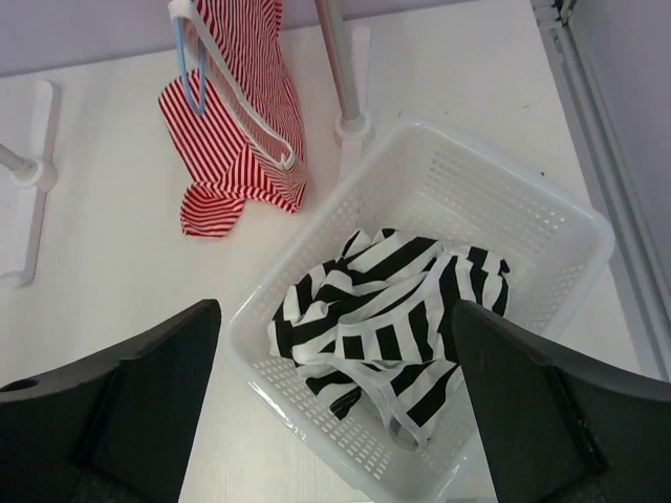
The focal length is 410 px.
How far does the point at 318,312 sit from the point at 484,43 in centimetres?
50.1

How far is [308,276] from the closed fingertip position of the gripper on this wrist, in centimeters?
28.8

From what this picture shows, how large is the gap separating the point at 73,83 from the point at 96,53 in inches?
2.67

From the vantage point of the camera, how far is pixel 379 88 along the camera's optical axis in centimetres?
62.1

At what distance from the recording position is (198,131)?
0.627 m

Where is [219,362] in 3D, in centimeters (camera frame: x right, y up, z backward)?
(-15.0, -13.2, -51.1)

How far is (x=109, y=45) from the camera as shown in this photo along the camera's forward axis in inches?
28.01

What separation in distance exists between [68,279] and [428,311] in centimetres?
50.6

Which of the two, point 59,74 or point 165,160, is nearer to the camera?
point 165,160

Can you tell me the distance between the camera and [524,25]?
0.627 meters

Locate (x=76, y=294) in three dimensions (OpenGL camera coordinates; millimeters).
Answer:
(-370, -55, -571)

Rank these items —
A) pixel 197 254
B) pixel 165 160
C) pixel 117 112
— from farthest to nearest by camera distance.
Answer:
pixel 117 112 → pixel 165 160 → pixel 197 254

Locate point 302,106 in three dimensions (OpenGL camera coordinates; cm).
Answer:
(-5.7, 22.9, -62.7)

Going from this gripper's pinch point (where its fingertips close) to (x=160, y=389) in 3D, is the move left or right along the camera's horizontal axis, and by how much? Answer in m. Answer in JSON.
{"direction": "left", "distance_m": 0.043}

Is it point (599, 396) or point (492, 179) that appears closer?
point (599, 396)

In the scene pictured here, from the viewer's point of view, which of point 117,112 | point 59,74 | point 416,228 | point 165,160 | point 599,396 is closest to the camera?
point 599,396

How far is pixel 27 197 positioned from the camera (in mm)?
618

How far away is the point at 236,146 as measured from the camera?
0.611 meters

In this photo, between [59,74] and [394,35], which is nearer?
[394,35]

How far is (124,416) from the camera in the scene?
84mm

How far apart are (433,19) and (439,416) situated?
0.595 m

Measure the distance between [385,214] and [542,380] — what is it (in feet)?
1.495

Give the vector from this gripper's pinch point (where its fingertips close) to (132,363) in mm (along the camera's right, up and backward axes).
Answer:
(-43, -4, 61)

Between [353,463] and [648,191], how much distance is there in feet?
1.613

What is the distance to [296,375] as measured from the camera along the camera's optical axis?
1.447 feet

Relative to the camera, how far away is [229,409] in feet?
1.608

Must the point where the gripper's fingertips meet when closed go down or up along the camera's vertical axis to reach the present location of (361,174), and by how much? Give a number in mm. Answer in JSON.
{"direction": "up", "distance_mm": 110}
